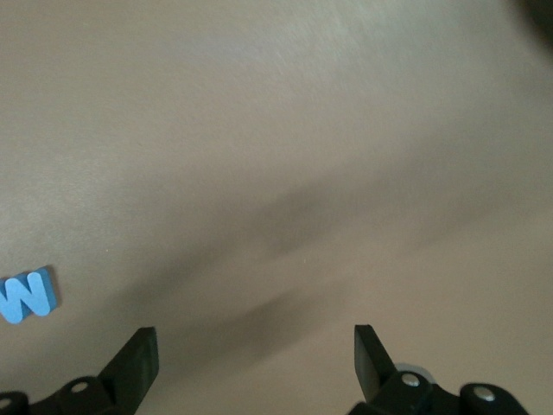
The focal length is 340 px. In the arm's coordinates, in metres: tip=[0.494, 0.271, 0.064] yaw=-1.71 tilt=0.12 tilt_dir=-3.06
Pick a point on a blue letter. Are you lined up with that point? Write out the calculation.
Blue letter: pixel (26, 294)
Where the gripper would land: (258, 271)
Offset right in the image ≈ -0.153 m
Offset up in the image ≈ -0.008 m
Image right, in the arm's axes = (cos(yaw), sin(yaw)) = (cos(-1.71), sin(-1.71)) = (-0.139, -0.990)
Image up, in the arm's axes = (-sin(yaw), cos(yaw)) = (0.990, -0.139)
Move = offset right × image right + offset up × image up = -0.153 × (-0.139, -0.990) + (-0.008) × (0.990, -0.139) = (0.013, 0.153) m
Goal = tip + move = (0.494, 0.271) + (0.013, 0.153) = (0.507, 0.424) m
Distance to move = √(0.013² + 0.153²) = 0.154 m
Lined up (within 0.02 m)? 0.154 ≥ 0.02, so no
